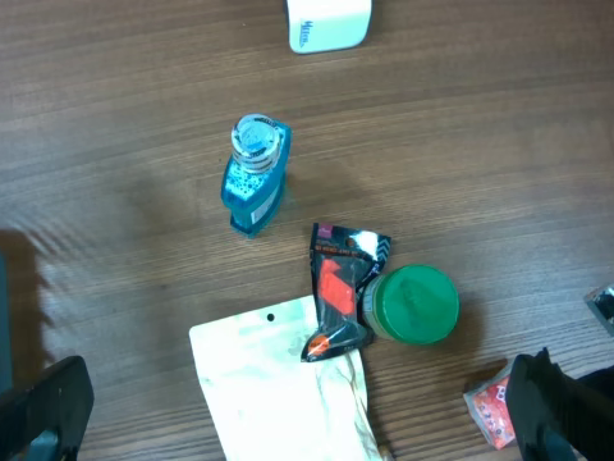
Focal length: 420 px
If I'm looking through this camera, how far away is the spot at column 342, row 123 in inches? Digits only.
18.3
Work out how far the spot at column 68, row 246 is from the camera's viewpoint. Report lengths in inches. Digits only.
16.3
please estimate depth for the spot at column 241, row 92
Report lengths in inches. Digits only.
18.3
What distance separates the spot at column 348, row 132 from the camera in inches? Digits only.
18.3
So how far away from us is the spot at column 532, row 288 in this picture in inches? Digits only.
17.4
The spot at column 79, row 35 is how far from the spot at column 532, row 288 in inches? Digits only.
22.6
